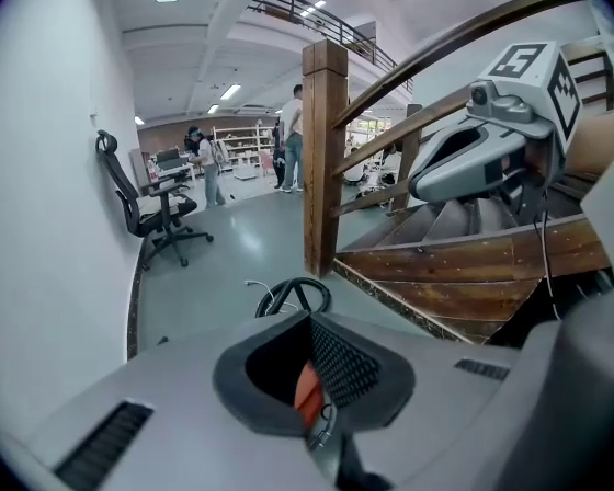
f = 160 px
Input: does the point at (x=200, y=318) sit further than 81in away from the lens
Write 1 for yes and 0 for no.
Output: 0
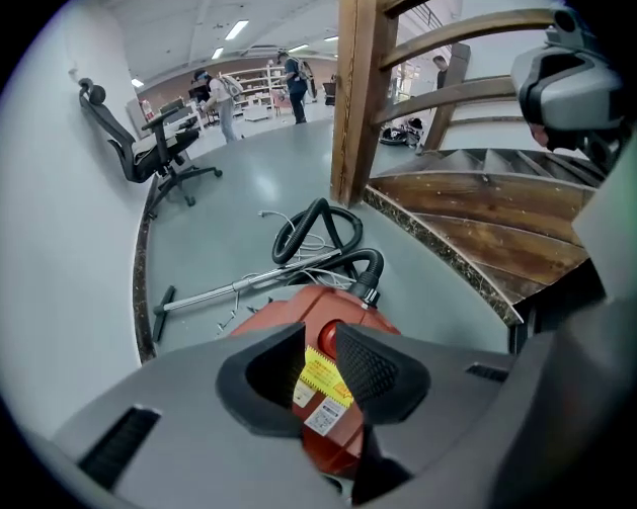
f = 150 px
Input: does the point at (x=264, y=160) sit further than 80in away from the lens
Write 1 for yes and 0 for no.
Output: 0
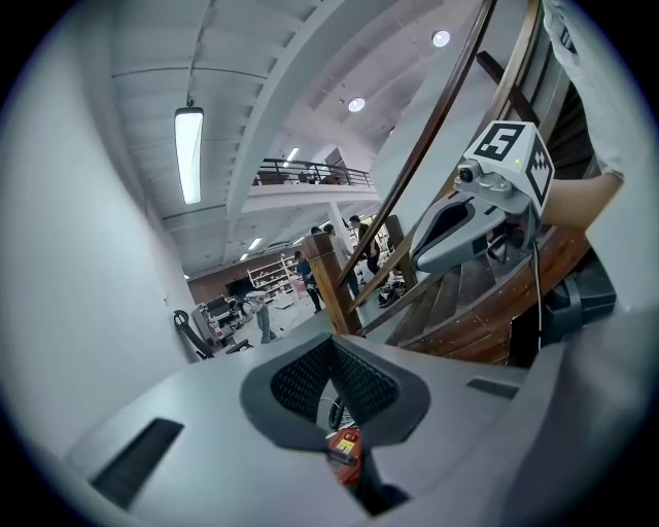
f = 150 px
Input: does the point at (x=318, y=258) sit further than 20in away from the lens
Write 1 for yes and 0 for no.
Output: 1
